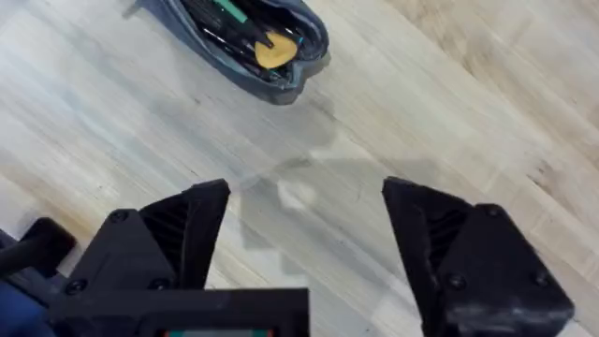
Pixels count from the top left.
### What's the length of the vector from the spot at column 356, row 197 to the spot at column 315, row 124 in meters? Tell me briefly.
Looks like 0.091 m.

### The spot at column 353, row 249 nearer to the lens than the spot at column 224, row 53?
No.

### What depth would a depth sensor at the camera report for the spot at column 356, row 197 in meters? Answer in a sentence.
The spot at column 356, row 197 sits about 0.376 m away.

### Less than 0.6 m between the lens and the spot at column 315, row 124?
Yes.

### What's the camera's distance to the spot at column 21, row 55 in meters? Answer in a sentence.
I'd say 0.357 m.

### What distance separates the spot at column 561, row 103 from the camera in meters? Tell me briefly.
Around 0.379 m.

### depth of the spot at column 274, row 151
Use meters. Answer in a sentence.
The spot at column 274, row 151 sits about 0.371 m away.

